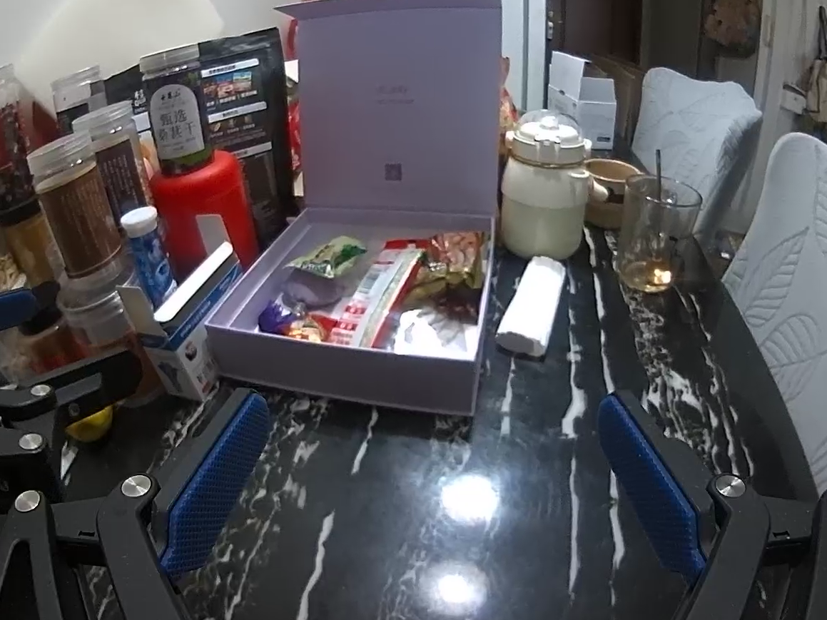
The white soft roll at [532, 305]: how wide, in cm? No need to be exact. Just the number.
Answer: 4
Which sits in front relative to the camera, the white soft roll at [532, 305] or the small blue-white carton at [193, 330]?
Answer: small blue-white carton
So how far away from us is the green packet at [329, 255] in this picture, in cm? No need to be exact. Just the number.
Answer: 44
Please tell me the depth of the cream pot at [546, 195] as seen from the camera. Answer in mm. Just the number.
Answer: 438
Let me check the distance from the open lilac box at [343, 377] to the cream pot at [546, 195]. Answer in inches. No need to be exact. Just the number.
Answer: 11
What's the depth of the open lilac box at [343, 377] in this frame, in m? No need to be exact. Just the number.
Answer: 0.32
